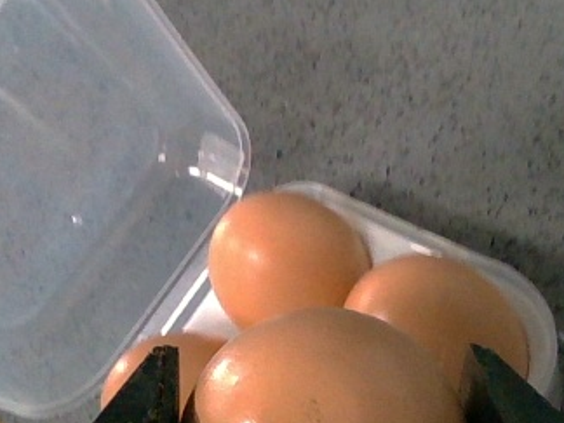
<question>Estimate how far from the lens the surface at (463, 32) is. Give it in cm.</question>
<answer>The surface at (463, 32) lies at roughly 27.1 cm from the camera.</answer>
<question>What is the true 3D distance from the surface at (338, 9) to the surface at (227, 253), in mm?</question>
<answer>The distance of the surface at (338, 9) from the surface at (227, 253) is about 166 mm.</answer>
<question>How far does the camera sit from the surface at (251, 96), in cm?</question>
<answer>The surface at (251, 96) has a depth from the camera of 30.9 cm.</answer>
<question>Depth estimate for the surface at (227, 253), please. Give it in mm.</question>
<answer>The surface at (227, 253) has a depth from the camera of 187 mm.</answer>
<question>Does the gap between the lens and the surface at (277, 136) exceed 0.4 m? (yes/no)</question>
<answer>no</answer>
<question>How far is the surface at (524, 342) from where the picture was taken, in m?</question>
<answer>The surface at (524, 342) has a depth from the camera of 0.158 m.</answer>
